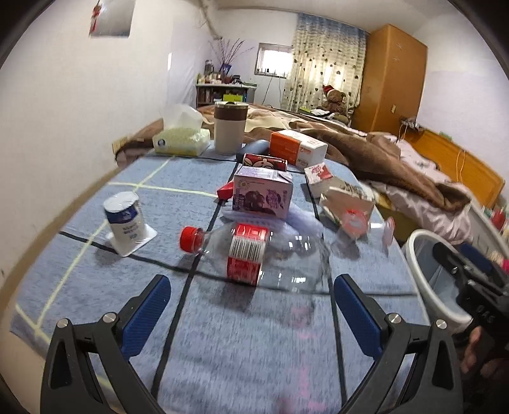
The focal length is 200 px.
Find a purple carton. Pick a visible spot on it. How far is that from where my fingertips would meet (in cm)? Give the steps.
Where the fingertips would meet: at (251, 271), depth ≈ 13.1 cm
Purple carton: at (262, 197), depth ≈ 23.5 cm
Ahead = object depth − fingertip depth = 23.5 − 13.1 = 10.4 cm
Right of the fingertips ≈ 1.3 cm
Down from the fingertips ≈ -6.1 cm
Distance = √(ahead² + right² + down²) = √(10.4² + 1.3² + (-6.1)²) = 12.1 cm
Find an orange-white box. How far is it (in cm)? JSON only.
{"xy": [297, 147], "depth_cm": 44.1}
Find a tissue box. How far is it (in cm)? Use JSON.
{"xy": [181, 139], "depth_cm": 42.9}
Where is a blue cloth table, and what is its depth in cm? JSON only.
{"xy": [238, 350], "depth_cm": 14.3}
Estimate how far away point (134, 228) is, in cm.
20.7
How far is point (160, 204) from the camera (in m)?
0.290
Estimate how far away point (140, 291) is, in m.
0.172
